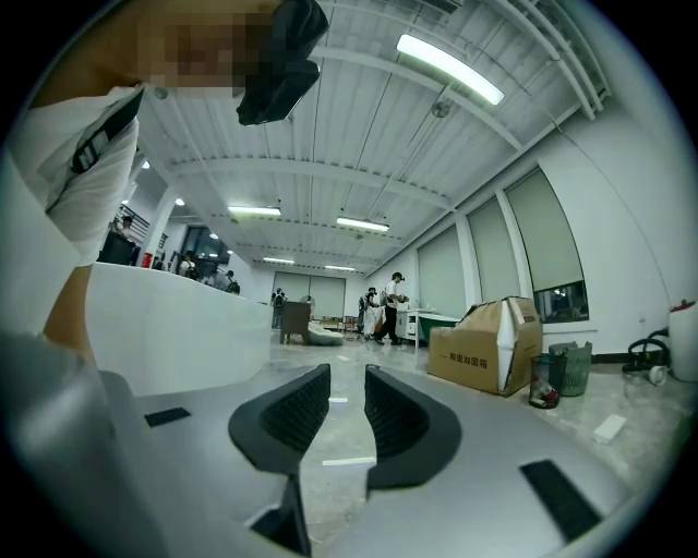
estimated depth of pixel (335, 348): 2790 mm
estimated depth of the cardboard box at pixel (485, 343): 895 mm
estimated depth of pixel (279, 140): 1905 mm
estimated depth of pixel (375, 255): 5765 mm
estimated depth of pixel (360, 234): 4137 mm
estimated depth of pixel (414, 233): 4130 mm
